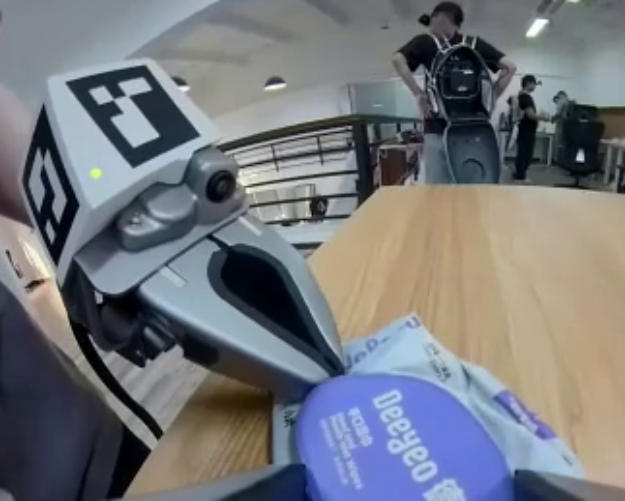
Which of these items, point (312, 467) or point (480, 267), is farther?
point (480, 267)

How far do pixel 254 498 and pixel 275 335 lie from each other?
3.30 inches

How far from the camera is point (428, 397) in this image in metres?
0.091

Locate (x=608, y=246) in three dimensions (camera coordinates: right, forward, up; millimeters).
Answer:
(332, 229, 27)

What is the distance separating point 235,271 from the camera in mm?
173

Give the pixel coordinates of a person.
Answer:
[455, 80]

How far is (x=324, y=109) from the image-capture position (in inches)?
224.47

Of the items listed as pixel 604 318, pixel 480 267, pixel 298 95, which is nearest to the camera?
pixel 604 318

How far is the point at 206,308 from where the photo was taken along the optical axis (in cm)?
13.5

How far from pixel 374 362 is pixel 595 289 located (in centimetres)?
20.9

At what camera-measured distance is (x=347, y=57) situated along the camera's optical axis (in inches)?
201.99

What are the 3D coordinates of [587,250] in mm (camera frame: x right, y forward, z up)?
(292, 230, 18)

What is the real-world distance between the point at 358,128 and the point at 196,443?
224.3 cm

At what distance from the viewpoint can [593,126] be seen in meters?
2.339

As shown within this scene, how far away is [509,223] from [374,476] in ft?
1.223

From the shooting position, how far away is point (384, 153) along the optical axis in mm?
2156

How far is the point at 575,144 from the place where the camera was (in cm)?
254.4
